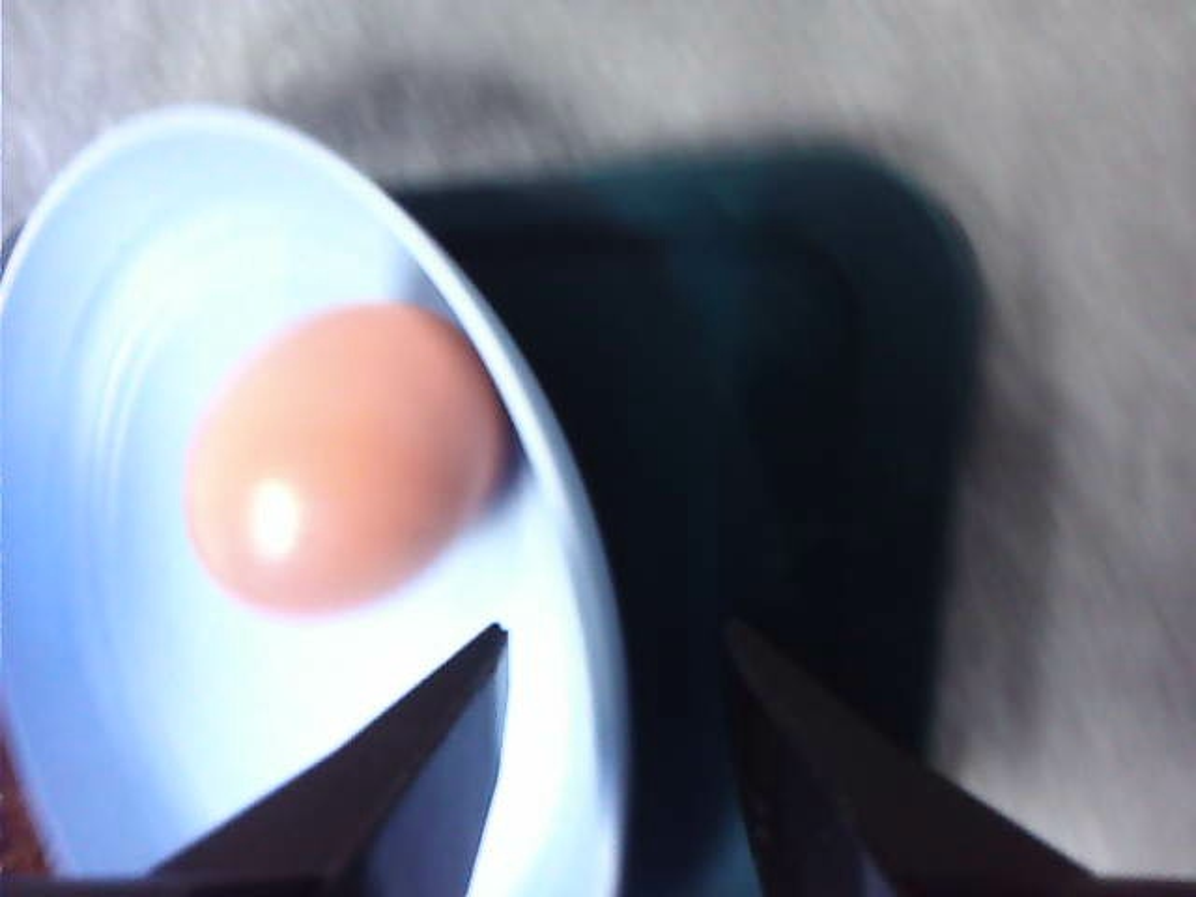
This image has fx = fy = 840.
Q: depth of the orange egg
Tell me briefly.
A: Close to 4.5 inches.
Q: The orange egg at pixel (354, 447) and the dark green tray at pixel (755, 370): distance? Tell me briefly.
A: Looks like 2.2 inches.
